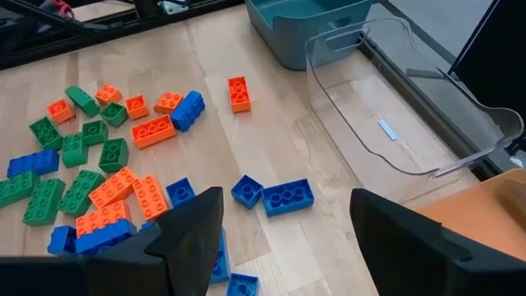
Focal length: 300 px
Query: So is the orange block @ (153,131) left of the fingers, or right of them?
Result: Going by the photo, left.
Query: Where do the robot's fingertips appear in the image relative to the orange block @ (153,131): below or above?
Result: In the image, the robot's fingertips are below the orange block @ (153,131).
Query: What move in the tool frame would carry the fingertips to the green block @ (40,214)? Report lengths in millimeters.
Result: The hand-frame displacement from the fingertips to the green block @ (40,214) is 309 mm to the left, 166 mm down and 238 mm forward.
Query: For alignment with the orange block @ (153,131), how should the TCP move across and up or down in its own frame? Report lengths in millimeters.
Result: Move the gripper 183 mm to the left and 83 mm down.
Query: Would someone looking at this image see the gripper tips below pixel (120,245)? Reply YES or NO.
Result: NO.
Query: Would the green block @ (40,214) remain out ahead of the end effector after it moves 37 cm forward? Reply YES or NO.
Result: NO.
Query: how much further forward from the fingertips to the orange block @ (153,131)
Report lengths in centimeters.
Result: 34.6 cm in the pointing direction.
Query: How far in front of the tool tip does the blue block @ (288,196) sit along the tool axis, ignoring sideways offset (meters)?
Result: About 0.250 m, forward only.
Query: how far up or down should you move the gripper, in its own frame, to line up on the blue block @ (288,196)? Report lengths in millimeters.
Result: For the arm to point straight at the blue block @ (288,196), its up/down shift in the gripper's frame is 144 mm down.
